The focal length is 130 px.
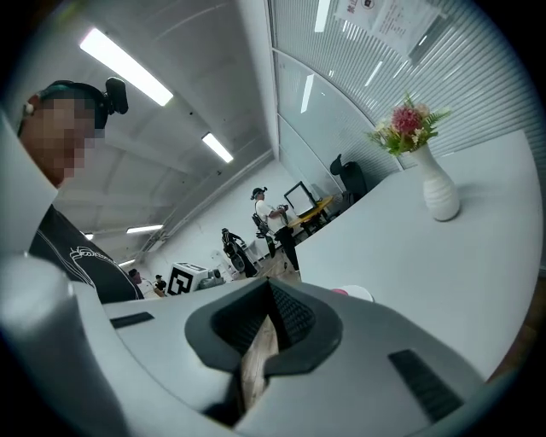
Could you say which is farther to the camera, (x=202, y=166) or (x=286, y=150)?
(x=202, y=166)

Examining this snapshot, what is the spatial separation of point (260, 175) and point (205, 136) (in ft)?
8.331

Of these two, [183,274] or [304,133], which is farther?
[304,133]

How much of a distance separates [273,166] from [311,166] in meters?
2.437

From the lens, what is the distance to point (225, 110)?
2513mm

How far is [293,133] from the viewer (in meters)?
1.953

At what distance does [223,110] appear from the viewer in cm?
248.1

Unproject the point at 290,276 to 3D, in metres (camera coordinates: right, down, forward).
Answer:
(0.355, 1.200, 2.421)

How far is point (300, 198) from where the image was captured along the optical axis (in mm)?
1947

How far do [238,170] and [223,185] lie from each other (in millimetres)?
773

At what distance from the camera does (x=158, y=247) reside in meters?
4.695

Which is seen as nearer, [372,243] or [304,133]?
[372,243]

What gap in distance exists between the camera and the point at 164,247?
4.719 m

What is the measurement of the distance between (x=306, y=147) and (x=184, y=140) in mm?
2888

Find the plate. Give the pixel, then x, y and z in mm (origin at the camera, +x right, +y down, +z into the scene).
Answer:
(357,294), at (207, 191, 254)

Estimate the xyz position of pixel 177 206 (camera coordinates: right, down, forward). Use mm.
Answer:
(-3548, -367, 4138)

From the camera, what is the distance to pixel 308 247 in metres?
0.815

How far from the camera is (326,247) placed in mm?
640
